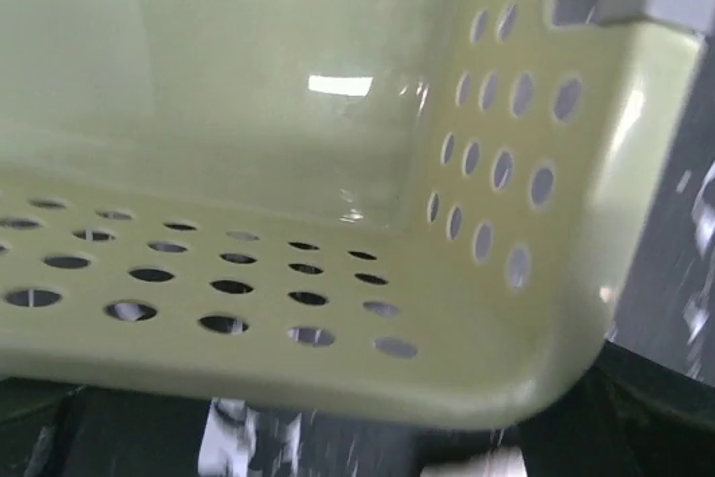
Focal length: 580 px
[request] can u tell if the pale green basket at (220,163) is left or right of gripper
[reply] left
[request] How far forward is the pale green basket, measured from the fingertips along where the gripper points?
[reply] about 26 millimetres
